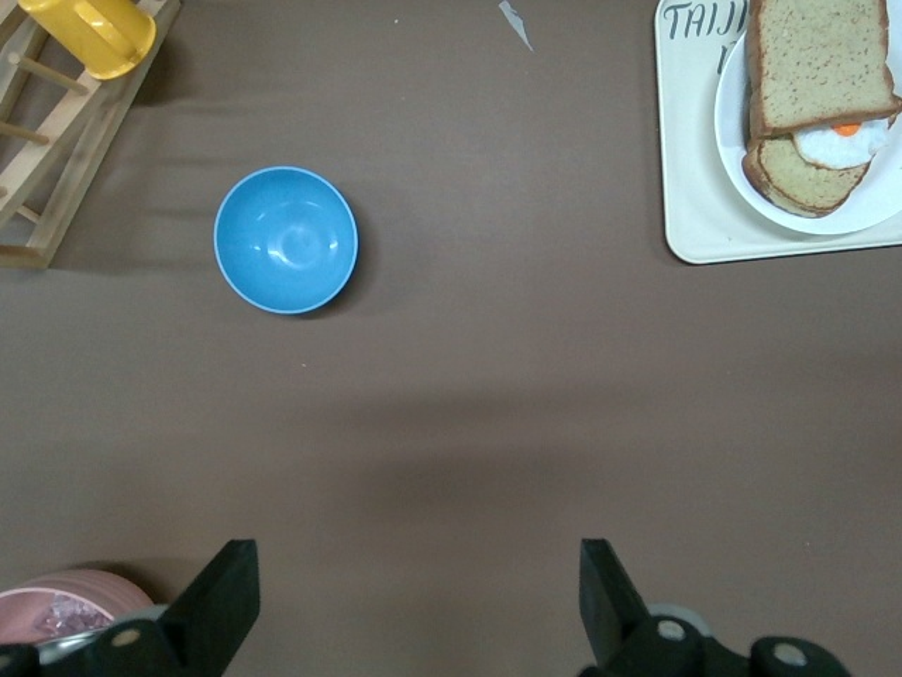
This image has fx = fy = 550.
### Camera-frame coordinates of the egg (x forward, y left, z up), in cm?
(50.4, -35.9, 18.4)

